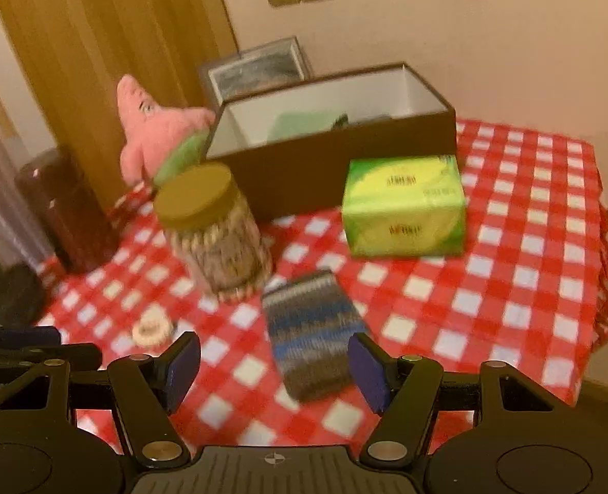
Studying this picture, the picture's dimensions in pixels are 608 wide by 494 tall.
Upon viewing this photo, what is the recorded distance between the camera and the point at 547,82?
519 millimetres

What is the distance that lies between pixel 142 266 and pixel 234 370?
0.835ft

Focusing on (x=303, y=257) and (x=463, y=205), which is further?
(x=303, y=257)

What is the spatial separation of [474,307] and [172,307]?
1.163 ft

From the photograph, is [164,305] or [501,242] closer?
[501,242]

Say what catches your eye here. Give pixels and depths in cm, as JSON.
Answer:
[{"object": "plush", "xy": [154, 126], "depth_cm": 62.1}, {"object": "pouch", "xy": [308, 334], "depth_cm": 36.4}]

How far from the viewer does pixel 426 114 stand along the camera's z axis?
1.457ft

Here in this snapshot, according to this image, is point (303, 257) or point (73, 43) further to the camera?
point (73, 43)

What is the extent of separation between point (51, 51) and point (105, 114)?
0.177 m

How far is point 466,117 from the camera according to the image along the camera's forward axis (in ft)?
2.185

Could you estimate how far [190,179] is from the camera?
41.2 cm

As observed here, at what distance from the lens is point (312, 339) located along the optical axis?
1.174 ft

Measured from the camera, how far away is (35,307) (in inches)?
18.86

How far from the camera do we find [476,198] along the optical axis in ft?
1.600

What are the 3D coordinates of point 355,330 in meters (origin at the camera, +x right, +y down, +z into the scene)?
(0.050, 0.079, 0.360)

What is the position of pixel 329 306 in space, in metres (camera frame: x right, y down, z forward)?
(0.027, 0.061, 0.393)

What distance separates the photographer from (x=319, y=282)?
16.51 inches

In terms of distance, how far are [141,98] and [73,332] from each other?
1.475 feet
